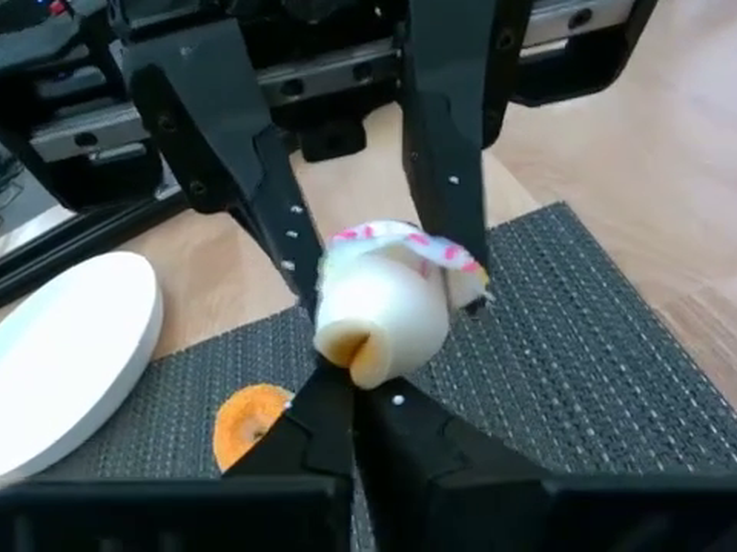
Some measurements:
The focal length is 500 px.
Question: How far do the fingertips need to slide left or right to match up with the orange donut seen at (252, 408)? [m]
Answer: 0.03 m to the left

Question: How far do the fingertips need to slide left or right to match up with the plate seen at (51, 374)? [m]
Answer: 0.20 m to the left

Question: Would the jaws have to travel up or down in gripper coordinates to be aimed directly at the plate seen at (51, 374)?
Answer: down

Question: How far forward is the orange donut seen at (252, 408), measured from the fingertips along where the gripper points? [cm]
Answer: about 11 cm

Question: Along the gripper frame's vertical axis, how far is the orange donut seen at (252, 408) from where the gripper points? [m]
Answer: 0.09 m down

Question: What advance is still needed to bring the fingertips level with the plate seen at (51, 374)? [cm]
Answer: about 23 cm

